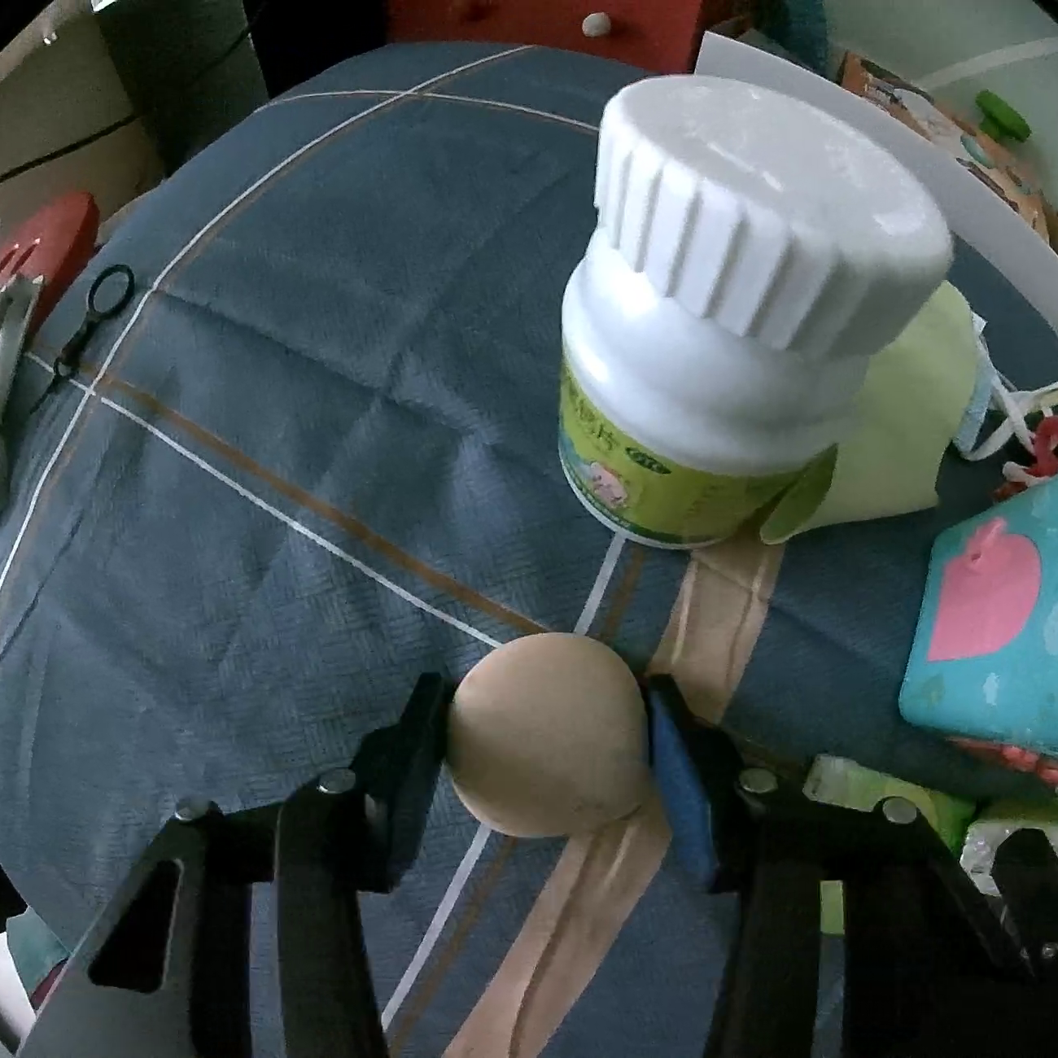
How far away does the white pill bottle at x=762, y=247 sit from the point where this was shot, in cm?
3.9cm

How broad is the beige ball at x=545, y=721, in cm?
4.4cm

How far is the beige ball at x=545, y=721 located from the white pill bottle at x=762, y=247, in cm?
9.4cm

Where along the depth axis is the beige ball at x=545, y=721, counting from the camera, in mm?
103mm

